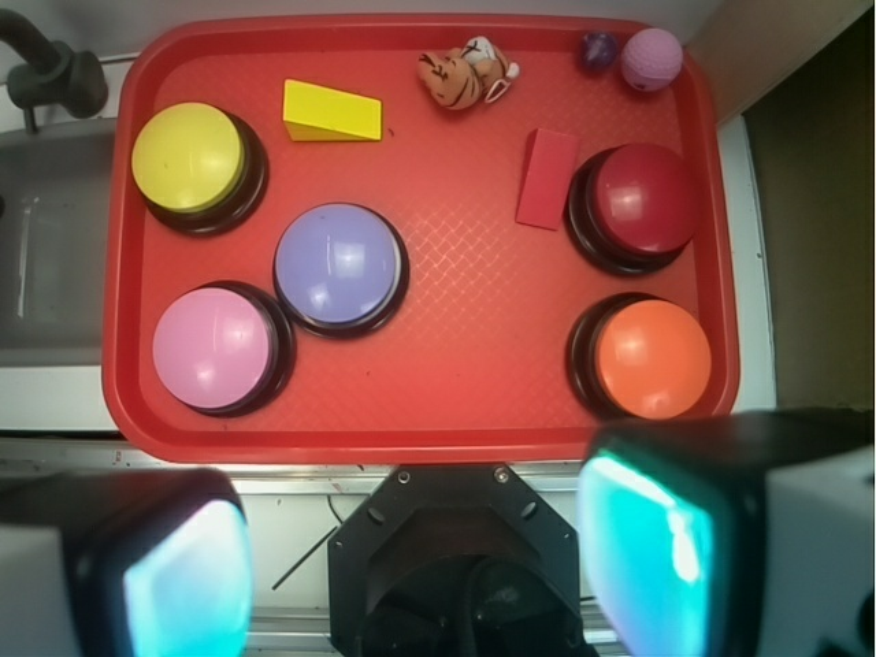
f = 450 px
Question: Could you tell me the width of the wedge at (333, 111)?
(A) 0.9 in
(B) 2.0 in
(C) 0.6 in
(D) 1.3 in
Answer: D

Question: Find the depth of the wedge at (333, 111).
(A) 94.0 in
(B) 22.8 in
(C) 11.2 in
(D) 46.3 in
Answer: C

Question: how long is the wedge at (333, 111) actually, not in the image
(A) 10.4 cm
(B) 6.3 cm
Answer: B

